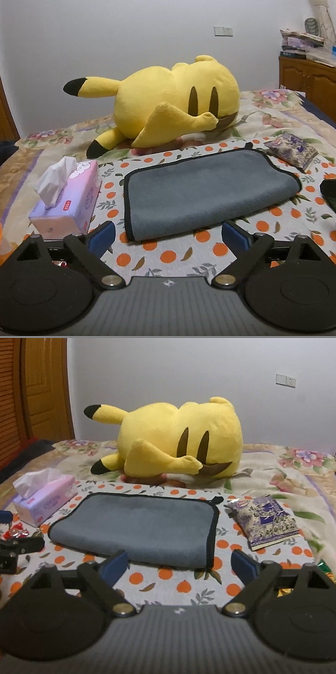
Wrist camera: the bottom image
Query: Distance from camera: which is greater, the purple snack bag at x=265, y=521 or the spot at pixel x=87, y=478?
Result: That would be the spot at pixel x=87, y=478.
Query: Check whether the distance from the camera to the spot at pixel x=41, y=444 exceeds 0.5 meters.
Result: Yes.
